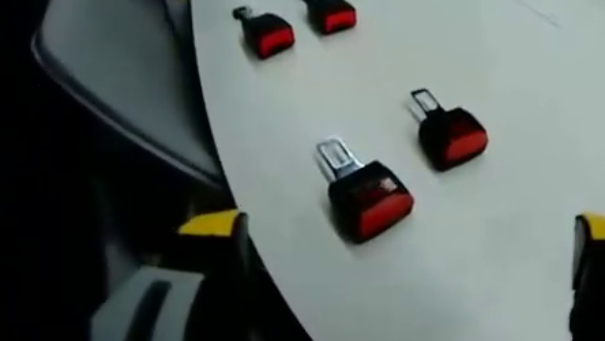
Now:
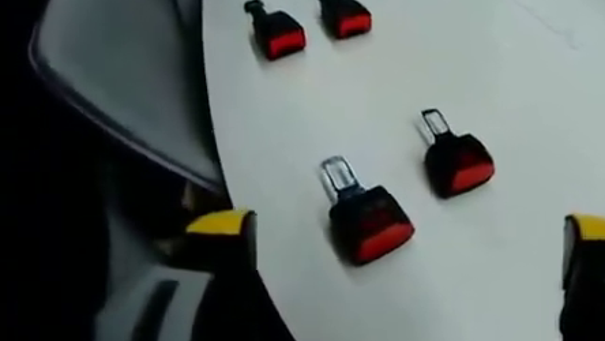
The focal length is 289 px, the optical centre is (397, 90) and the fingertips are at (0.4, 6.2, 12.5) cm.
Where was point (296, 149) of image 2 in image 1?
[291, 137]
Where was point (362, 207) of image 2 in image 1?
[360, 182]
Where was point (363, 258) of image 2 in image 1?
[364, 234]
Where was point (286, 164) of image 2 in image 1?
[283, 151]
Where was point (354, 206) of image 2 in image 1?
[352, 183]
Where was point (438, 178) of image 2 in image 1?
[433, 151]
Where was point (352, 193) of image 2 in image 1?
[349, 170]
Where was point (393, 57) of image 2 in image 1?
[379, 48]
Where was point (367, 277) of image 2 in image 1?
[369, 252]
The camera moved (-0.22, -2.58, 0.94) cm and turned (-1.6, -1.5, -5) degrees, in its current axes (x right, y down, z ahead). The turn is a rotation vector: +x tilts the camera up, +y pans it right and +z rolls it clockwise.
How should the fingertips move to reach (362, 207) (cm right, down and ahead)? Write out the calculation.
In image 1: (360, 182)
Lens distortion: too large to triangulate
Estimated depth ~ 19.0 cm
Right of the camera ~ -2.4 cm
Down from the camera ~ 8.2 cm
From the fingertips = (right, down, depth) - fingertips = (-2.4, 8.2, 19.0) - (0.4, 6.2, 12.5) = (-2.8, 2.0, 6.5) cm
If I closed now, would that point be between the fingertips? no
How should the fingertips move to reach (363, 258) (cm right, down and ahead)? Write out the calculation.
In image 1: (364, 234)
Lens distortion: too large to triangulate
Estimated depth ~ 17.4 cm
Right of the camera ~ -2.4 cm
Down from the camera ~ 11.6 cm
From the fingertips = (right, down, depth) - fingertips = (-2.4, 11.6, 17.4) - (0.4, 6.2, 12.5) = (-2.8, 5.4, 4.9) cm
If I closed now, would that point be between the fingertips? no
